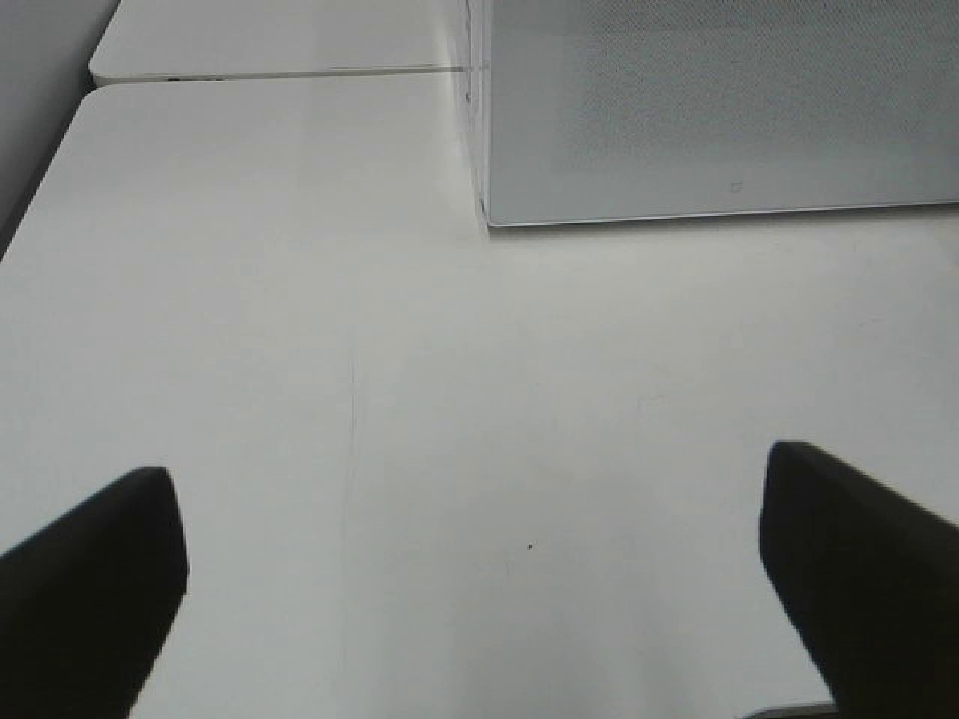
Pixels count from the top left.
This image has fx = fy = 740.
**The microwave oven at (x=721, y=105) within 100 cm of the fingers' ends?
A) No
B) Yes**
B

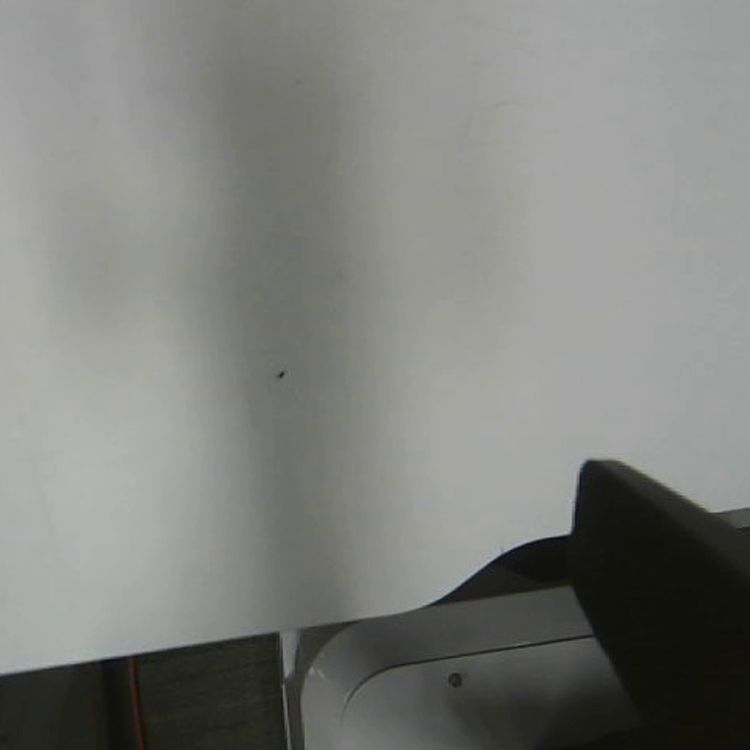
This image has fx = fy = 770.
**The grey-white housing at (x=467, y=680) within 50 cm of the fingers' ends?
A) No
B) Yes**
B

